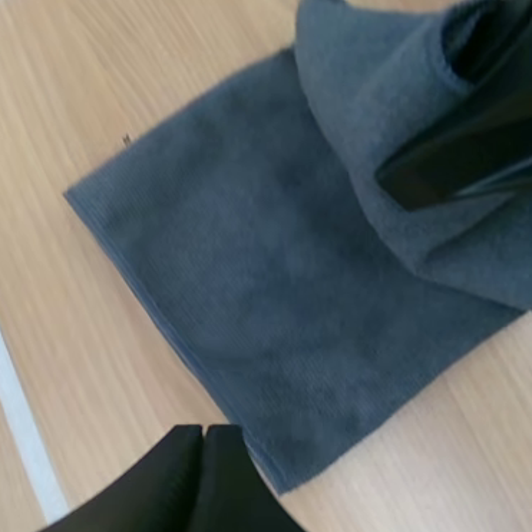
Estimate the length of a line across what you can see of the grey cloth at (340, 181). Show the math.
Physical span ≈ 18.7 cm
Endpoints: (256, 64), (463, 354)
Span in the image = sqrt((463 - 256)^2 + (354 - 64)^2) = 356 px
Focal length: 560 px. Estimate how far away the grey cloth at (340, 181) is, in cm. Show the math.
Depth = focal length * physical span / span in the image = 560 * 18.7 / 356 = 29.4 cm
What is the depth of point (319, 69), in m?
0.226
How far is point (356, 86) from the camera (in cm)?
21.1
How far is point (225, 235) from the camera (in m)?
0.288
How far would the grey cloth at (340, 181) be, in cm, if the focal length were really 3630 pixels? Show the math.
Depth = focal length * physical span / span in the image = 3630 * 18.7 / 356 = 190.7 cm
